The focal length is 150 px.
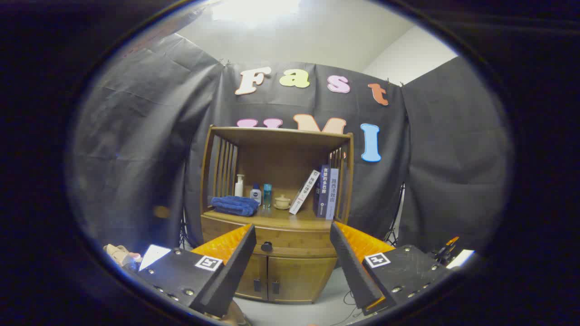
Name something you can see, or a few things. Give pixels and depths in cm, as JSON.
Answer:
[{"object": "folded blue towel", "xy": [234, 205], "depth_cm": 54.3}, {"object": "white pump bottle", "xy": [239, 185], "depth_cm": 74.7}, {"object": "pale lidded cup", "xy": [282, 202], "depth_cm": 72.2}, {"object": "tabletop", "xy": [281, 220], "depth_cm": 55.6}, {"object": "closed wooden drawer", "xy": [290, 246], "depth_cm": 45.5}, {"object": "brown wooden cabinet", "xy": [276, 271], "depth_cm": 44.9}]

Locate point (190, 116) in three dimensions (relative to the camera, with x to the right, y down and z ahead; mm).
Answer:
(-698, -408, 767)

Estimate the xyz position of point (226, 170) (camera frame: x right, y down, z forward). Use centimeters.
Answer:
(-34.2, 0.8, 69.5)

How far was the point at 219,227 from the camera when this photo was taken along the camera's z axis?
1.512 ft

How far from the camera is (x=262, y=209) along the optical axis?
690 millimetres

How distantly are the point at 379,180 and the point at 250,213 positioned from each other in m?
0.830

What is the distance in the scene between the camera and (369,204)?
880 millimetres

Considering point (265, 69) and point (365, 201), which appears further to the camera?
point (265, 69)

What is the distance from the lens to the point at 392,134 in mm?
928

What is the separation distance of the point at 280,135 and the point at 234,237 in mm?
509

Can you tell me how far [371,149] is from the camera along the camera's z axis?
0.906m

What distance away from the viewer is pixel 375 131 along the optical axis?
0.931m

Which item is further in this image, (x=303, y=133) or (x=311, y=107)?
(x=311, y=107)

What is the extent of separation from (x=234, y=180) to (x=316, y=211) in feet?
1.590

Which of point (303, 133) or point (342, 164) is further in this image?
point (342, 164)

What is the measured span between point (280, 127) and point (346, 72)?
916 millimetres

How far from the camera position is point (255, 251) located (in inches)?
17.64

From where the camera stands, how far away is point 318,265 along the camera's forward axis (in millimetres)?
456
